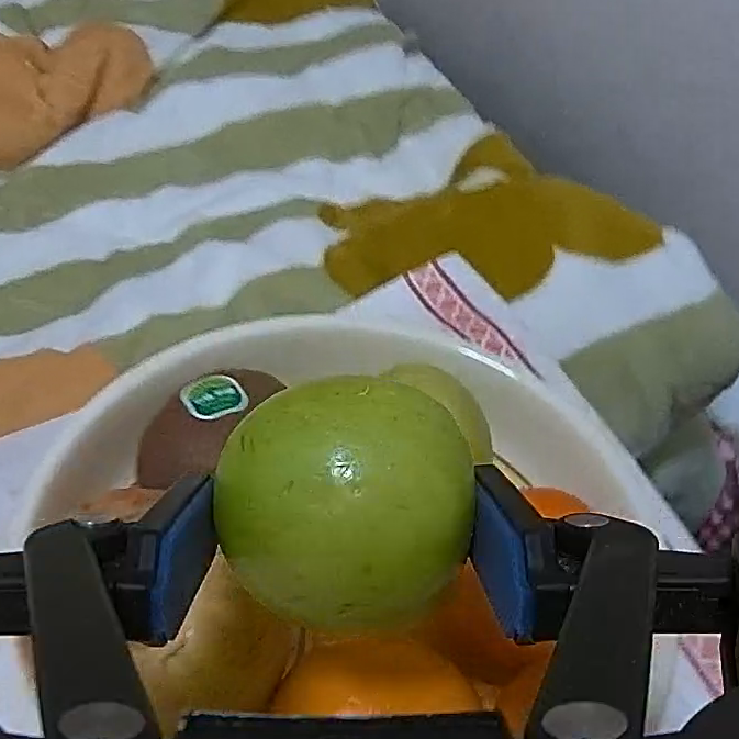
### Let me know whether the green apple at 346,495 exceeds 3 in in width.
Nope

